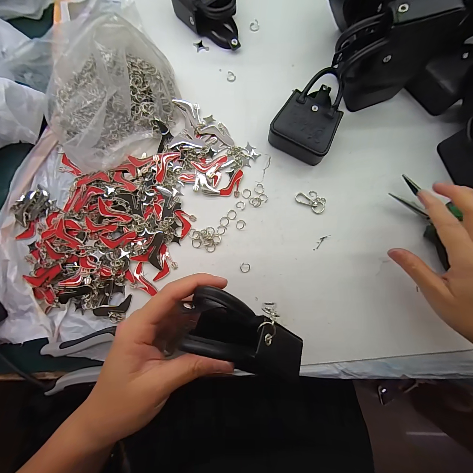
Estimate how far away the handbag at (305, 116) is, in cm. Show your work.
Edge pixels: (335, 68), (290, 155)
Physical span ≈ 12.4 cm
Span in the image = √((335 − 290)² + (155 − 68)²) = 98 px
Focal length ≈ 220 px
Depth = focal length × physical span / span in the image = 220 × 12.4 / 98 = 27.8 cm
